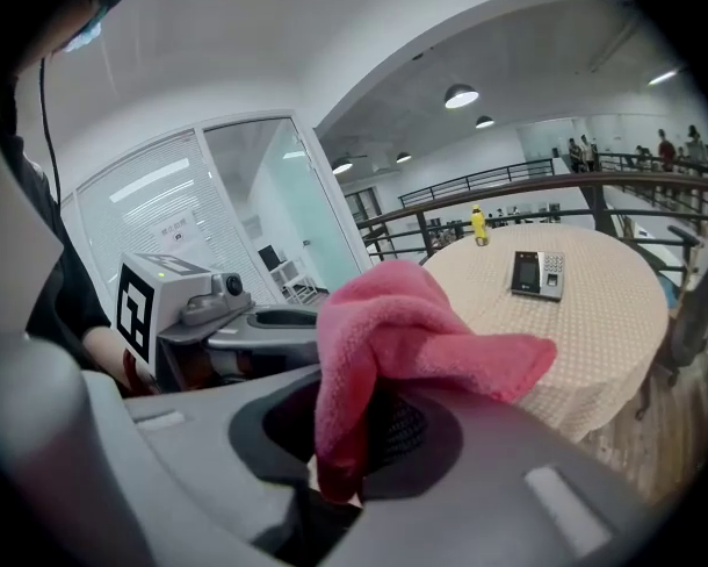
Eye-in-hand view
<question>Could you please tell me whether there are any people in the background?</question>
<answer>Yes, at the upper right.</answer>
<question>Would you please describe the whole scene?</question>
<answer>A grey gripper holds a fuzzy pink cloth in an indoor space with white walls and dark railings. Behind it are a cloth-covered table with a few items on it and a glass-fronted room with blinds. Lamps hang from the ceiling, and some people stand in the distance.</answer>
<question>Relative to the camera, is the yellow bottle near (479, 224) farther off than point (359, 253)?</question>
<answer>no</answer>
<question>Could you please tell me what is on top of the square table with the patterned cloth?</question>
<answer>The table is actually round; it holds a bottle and a keypad device.</answer>
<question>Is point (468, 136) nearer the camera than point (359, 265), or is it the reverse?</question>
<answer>point (359, 265)</answer>
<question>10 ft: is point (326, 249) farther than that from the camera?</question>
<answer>no</answer>
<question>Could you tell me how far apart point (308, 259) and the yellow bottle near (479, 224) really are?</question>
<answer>8.6 ft</answer>
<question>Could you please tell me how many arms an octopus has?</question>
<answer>Eight arms.</answer>
